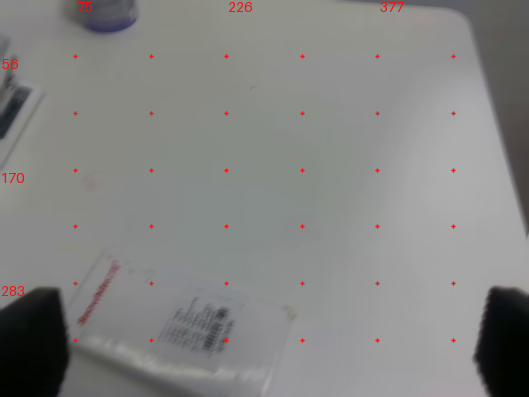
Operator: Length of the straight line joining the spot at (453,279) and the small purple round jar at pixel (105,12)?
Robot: 581 millimetres.
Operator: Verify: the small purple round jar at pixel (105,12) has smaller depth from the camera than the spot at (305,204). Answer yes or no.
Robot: No.
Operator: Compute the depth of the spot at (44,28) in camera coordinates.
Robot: 644 millimetres.
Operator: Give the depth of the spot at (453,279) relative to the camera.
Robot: 382 millimetres.
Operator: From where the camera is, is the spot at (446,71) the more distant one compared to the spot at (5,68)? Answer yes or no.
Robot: Yes.
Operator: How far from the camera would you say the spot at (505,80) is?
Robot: 1258 millimetres.
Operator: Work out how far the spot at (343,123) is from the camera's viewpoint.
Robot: 520 millimetres.
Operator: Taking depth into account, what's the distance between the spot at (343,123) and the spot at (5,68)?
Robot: 417 millimetres.
